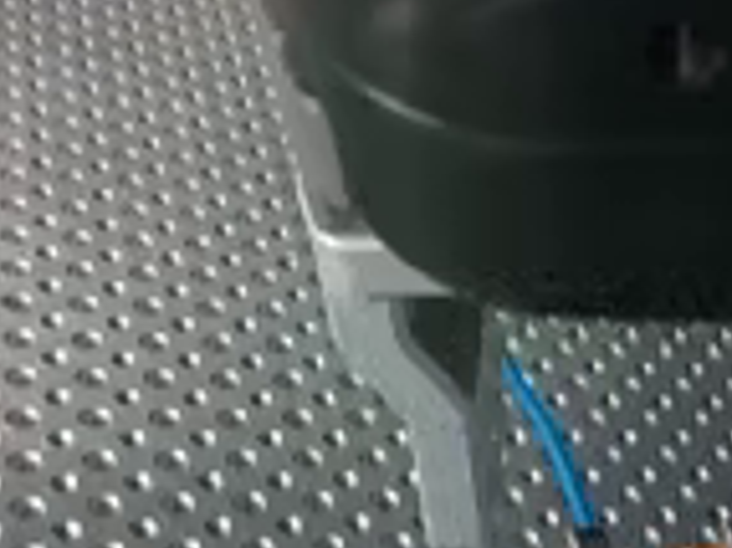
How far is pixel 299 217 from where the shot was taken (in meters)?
0.614

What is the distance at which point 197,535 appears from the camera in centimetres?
45.4

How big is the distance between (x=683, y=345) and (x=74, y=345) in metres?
0.216

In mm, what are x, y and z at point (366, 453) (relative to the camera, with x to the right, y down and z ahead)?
(0, 56, 496)

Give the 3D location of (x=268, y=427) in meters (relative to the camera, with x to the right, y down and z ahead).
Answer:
(-0.030, 0.048, 0.500)

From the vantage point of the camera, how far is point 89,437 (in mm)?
484

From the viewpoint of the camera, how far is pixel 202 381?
1.693ft

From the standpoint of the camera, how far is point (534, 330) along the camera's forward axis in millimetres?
569

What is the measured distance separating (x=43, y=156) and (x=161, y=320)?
4.36 inches

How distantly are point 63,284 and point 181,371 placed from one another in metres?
0.060

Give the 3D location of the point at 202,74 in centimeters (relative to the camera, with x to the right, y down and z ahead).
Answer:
(-6.7, -8.4, 70.0)

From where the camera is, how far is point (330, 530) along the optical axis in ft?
1.517

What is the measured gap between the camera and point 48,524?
450 millimetres

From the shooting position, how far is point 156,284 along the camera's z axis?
0.560 m

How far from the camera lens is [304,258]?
58.8 centimetres
